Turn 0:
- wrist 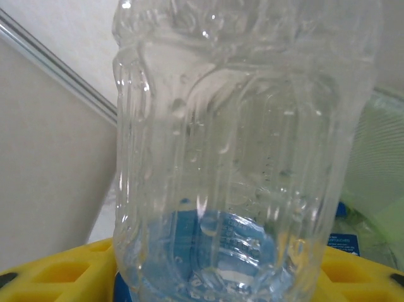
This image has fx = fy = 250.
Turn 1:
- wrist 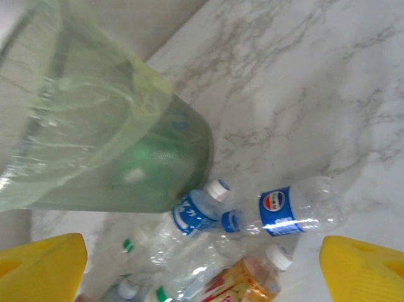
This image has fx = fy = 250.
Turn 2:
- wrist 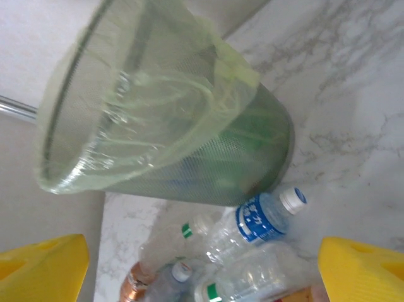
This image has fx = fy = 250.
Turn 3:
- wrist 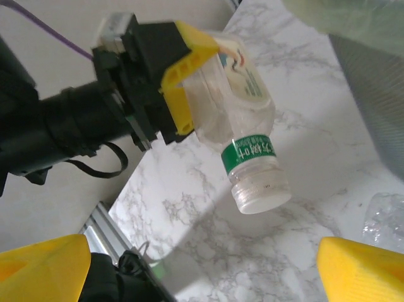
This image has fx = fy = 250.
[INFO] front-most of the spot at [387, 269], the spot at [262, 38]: The spot at [387, 269]
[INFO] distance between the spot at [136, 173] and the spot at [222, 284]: 36.6 centimeters
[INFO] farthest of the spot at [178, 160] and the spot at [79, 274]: The spot at [178, 160]
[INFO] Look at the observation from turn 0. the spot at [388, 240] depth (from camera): 34.3 centimeters
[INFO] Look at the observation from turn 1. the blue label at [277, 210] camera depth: 28.8 centimeters
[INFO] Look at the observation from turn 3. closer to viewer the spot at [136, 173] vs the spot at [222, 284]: The spot at [222, 284]
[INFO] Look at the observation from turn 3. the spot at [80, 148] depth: 21.0 centimeters
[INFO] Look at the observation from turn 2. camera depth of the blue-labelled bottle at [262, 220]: 31.5 centimeters
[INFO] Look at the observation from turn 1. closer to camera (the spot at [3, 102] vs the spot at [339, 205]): The spot at [339, 205]
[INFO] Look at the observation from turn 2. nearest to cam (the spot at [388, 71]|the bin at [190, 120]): The bin at [190, 120]
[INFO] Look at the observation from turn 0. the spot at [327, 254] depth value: 7.5 centimeters
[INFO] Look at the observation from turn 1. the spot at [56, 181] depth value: 23.0 centimeters
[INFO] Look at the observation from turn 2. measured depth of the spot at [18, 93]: 75.0 centimeters
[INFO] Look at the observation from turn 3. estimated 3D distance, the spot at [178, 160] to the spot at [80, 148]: 35.8 centimeters
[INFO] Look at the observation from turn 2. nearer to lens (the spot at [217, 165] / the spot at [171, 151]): The spot at [171, 151]
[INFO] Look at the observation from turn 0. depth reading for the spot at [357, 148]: 25.2 centimeters
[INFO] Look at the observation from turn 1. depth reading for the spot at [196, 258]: 34.6 centimeters
